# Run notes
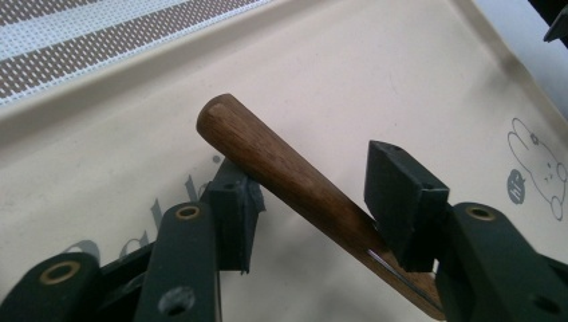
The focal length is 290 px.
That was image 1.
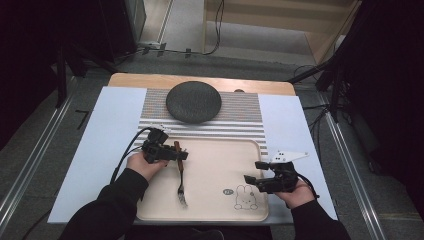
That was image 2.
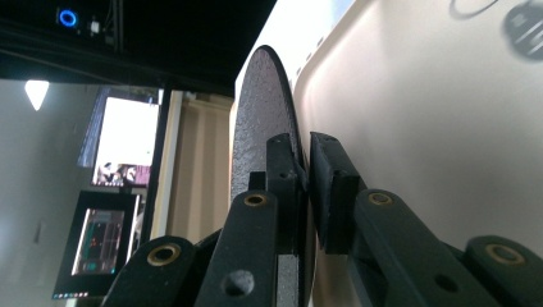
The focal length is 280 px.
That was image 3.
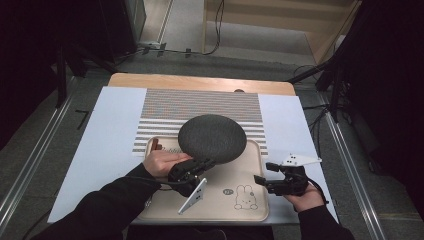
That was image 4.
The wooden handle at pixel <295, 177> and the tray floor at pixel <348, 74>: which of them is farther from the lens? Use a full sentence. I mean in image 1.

As for the wooden handle at pixel <295, 177> and the tray floor at pixel <348, 74>, the farther away is the tray floor.

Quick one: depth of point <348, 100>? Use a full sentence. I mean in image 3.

Point <348, 100> lies at roughly 23.2 cm from the camera.

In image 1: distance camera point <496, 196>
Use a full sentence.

The distance from the camera to point <496, 196> is 18.7 cm.

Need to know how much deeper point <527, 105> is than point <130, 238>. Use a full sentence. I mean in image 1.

The depth offset of point <527, 105> relative to point <130, 238> is 17.0 cm.

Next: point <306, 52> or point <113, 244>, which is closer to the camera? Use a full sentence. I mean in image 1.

Of the two, point <306, 52> and point <113, 244>, the one nearest the camera is point <113, 244>.

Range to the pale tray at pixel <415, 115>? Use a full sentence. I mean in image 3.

The estimated depth of the pale tray at pixel <415, 115> from the camera is 17.1 cm.

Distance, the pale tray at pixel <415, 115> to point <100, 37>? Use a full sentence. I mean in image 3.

From the pale tray at pixel <415, 115> to point <100, 37> it is 138.9 cm.

